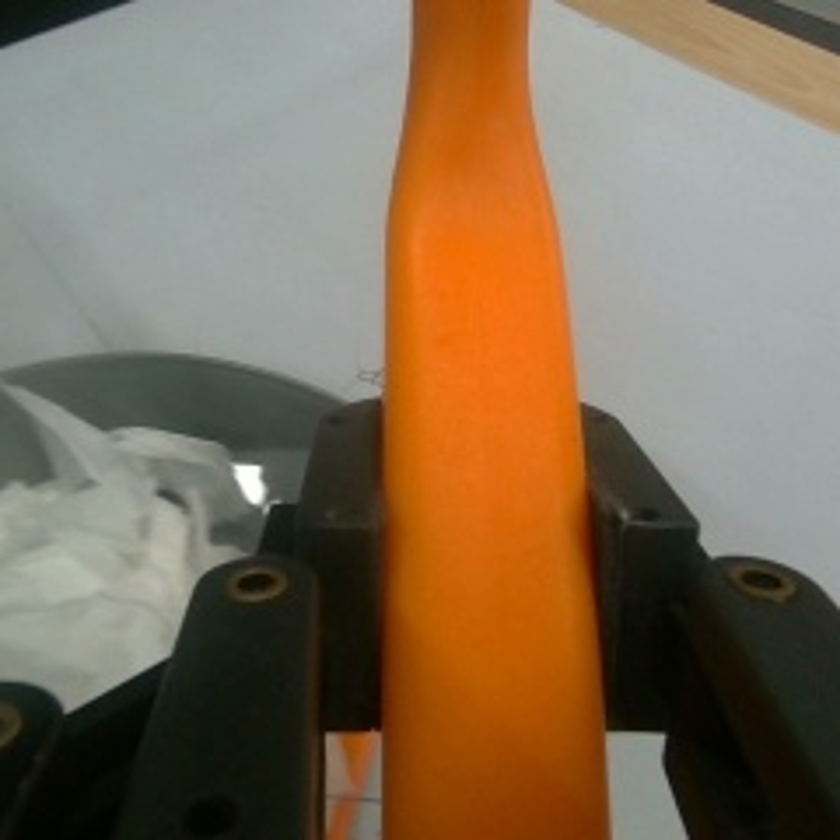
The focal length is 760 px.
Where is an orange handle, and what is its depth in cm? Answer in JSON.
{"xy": [495, 726], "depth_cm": 7.3}
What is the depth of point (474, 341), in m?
0.091
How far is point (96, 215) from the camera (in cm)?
31.1
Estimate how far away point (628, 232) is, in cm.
29.2
